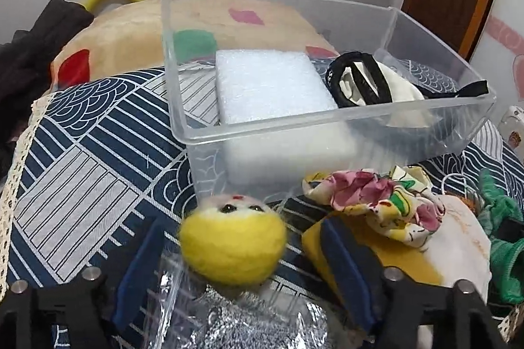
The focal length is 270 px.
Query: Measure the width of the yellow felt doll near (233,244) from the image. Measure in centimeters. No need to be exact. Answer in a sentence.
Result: For the yellow felt doll near (233,244), the width is 4 cm.
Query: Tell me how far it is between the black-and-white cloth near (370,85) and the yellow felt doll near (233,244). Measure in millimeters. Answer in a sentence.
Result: As the crow flies, the black-and-white cloth near (370,85) to the yellow felt doll near (233,244) is 183 mm.
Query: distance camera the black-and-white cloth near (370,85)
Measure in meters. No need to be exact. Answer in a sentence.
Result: The range from the camera to the black-and-white cloth near (370,85) is 0.21 m.
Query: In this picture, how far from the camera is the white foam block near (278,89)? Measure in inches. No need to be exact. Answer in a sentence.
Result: Along the camera's viewing axis, the white foam block near (278,89) is 7 in out.
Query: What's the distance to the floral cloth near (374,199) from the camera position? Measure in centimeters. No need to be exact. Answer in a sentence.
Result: The floral cloth near (374,199) is at a depth of 10 cm.
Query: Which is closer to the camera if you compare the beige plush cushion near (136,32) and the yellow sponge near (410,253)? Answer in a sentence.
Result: In the comparison between the beige plush cushion near (136,32) and the yellow sponge near (410,253), the closer to the camera is the yellow sponge.
